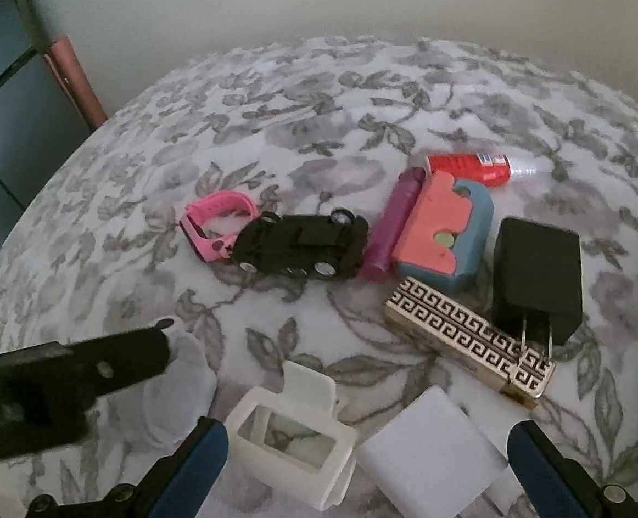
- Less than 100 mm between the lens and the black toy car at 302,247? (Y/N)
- N
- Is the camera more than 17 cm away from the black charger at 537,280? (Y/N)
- N
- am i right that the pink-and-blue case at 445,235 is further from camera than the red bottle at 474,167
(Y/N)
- N
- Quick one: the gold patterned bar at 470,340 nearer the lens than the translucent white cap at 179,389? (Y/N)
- Y
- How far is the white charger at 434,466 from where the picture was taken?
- 9.2 cm
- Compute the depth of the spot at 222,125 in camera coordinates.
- 34.7 cm
